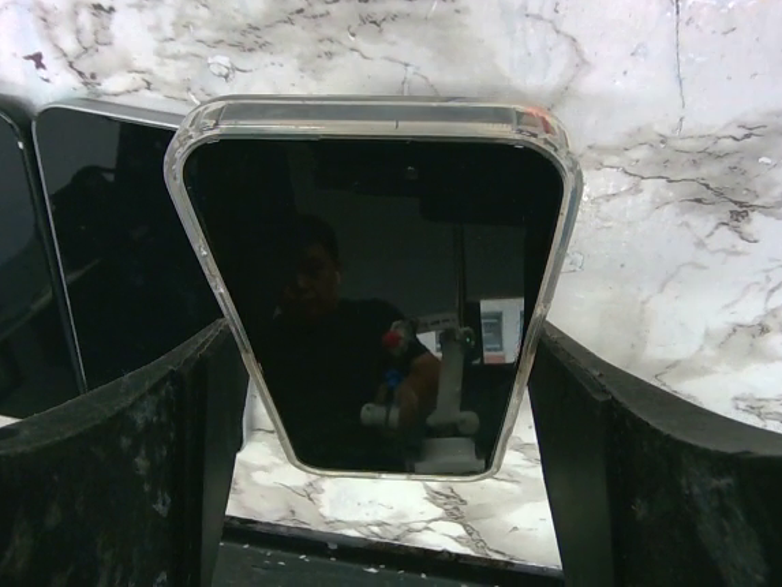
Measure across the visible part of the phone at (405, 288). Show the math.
Real size ≈ 7.6 cm
Edge pixels: (209, 283), (554, 292)
Apparent size = √((554 − 209)² + (292 − 283)²) = 345 px
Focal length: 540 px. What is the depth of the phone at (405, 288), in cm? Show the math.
Distance = focal length × real size / apparent size = 540 × 7.6 / 345 = 11.9 cm
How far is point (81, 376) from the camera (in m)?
0.223
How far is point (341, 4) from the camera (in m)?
0.153
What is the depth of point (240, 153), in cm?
9.3
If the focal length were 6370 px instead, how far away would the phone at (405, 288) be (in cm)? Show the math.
Distance = focal length × real size / apparent size = 6370 × 7.6 / 345 = 140.3 cm
